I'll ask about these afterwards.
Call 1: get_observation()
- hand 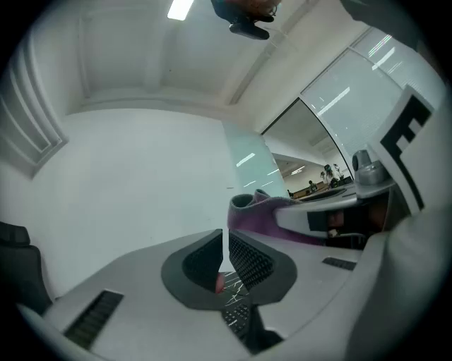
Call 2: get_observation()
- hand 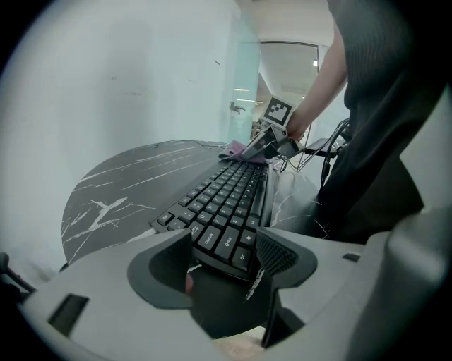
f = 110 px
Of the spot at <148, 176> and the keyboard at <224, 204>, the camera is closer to the keyboard at <224, 204>.
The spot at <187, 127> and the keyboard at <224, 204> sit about 74.1 cm from each other.
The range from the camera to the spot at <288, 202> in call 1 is 12.0 cm.
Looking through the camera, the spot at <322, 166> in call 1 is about 377.0 cm away.
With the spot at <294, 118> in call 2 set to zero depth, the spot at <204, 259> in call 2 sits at -13.5 cm.
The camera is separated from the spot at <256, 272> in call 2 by 8.2 cm.
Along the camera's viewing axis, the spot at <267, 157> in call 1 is 155.9 cm out.
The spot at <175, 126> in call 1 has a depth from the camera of 103.0 cm.
